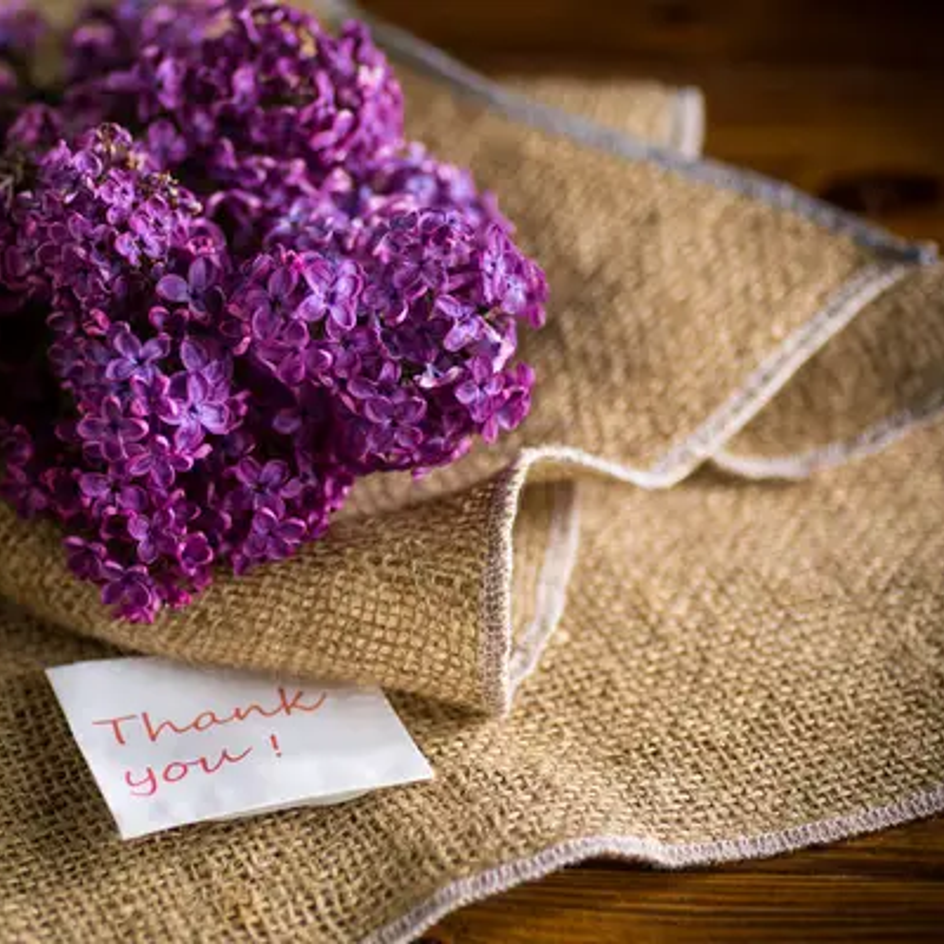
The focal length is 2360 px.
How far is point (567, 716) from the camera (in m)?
0.56
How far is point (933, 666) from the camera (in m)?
0.57
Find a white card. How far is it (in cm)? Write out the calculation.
Position in the image: (227, 739)
Edges: (71, 730), (421, 754)
Size in the image = √((421 - 71)² + (754 - 730)²) = 351 px
Physical size ≈ 8.1 cm
Distance from the camera = focal length · physical size / size in the image = 2360 · 8.1 / 351 = 54.5 cm
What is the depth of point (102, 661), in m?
0.56
